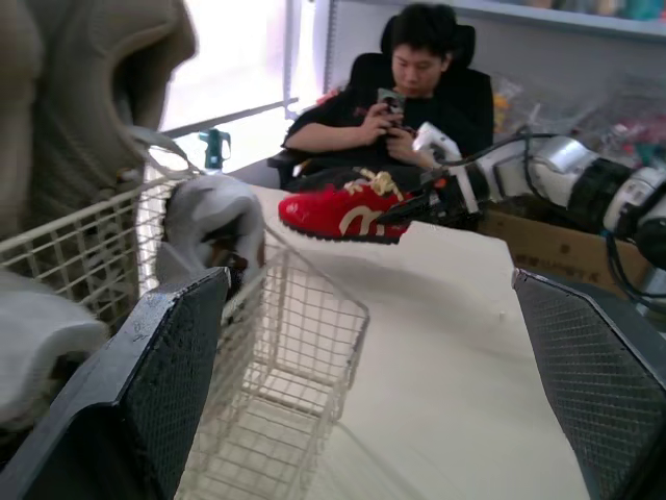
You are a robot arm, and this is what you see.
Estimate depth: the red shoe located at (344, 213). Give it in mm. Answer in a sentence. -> It's roughly 495mm from the lens.
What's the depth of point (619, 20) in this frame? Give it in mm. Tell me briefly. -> Maybe 1161mm.
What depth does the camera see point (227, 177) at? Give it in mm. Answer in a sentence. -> I'd estimate 235mm.
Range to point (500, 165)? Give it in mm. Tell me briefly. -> 446mm.
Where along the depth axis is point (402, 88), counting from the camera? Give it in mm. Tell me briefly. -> Approximately 1264mm.
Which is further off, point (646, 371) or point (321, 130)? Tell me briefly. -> Point (321, 130), I'd say.
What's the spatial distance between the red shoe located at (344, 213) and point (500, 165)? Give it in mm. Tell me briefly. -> approx 182mm
